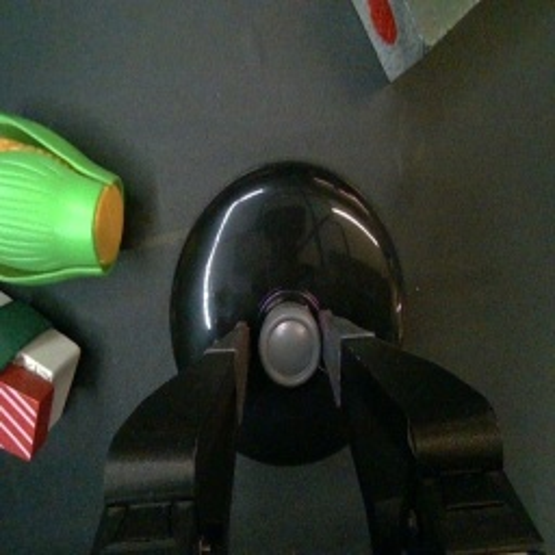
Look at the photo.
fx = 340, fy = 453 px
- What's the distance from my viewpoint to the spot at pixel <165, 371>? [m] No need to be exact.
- Roughly 0.18 meters from the viewpoint.
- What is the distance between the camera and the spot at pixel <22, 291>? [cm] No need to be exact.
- Looks like 17 centimeters.
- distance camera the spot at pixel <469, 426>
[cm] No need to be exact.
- Close to 7 centimeters.
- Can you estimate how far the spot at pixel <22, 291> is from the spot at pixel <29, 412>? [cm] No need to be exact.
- The distance is about 5 centimeters.
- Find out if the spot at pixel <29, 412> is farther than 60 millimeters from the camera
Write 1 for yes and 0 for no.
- 1
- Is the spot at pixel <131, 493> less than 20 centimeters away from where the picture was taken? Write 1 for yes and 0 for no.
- 1
